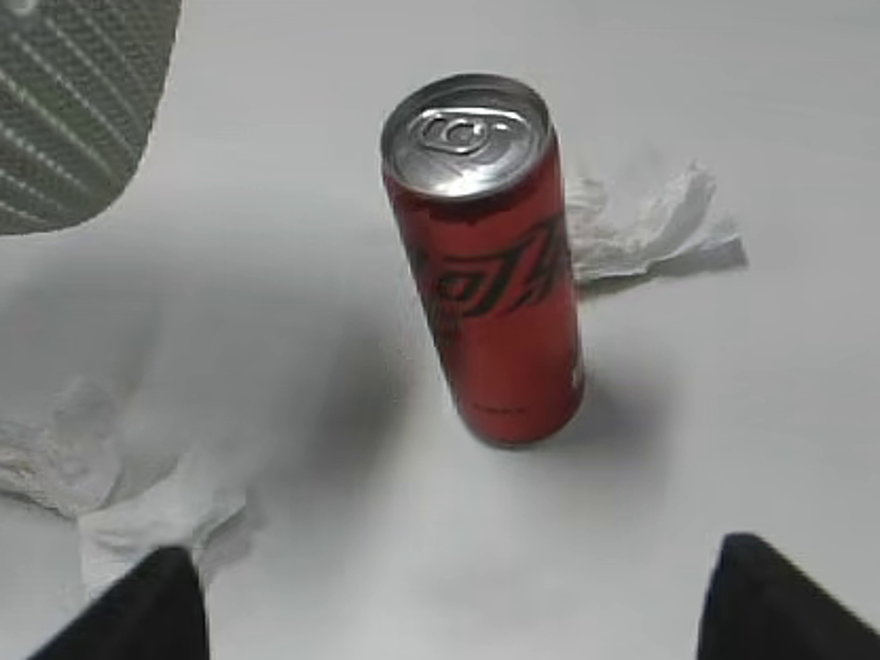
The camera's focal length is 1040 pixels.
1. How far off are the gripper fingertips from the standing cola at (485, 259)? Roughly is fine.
I'd put it at 0.21m.
